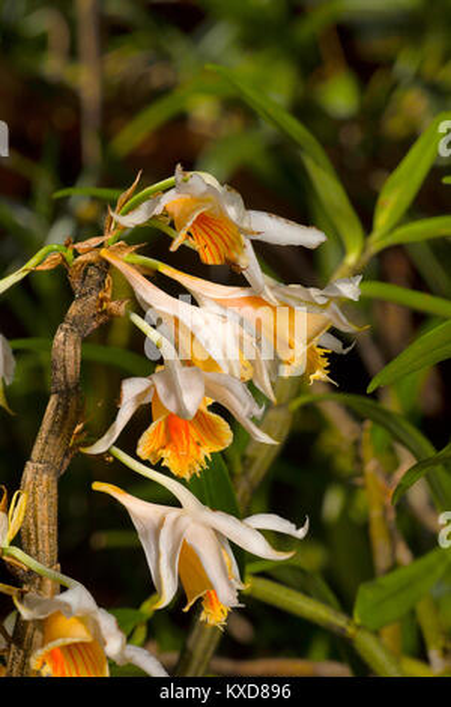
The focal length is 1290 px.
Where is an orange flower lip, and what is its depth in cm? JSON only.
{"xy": [184, 439], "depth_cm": 35.0}
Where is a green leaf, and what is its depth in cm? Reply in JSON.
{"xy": [308, 160], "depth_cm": 47.4}
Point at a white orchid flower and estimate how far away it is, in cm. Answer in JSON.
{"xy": [283, 316], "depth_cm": 33.7}
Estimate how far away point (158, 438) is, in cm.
34.4
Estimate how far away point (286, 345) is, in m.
0.338
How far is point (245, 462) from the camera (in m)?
0.452
